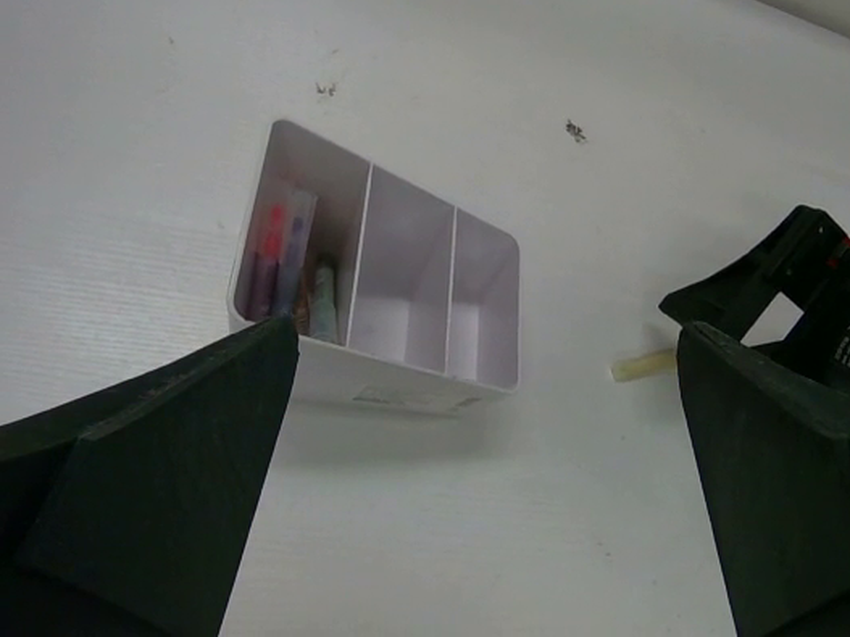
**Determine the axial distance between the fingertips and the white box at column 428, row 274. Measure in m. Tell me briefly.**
0.141 m from the fingertips.

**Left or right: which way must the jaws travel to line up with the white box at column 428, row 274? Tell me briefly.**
Looks like left.

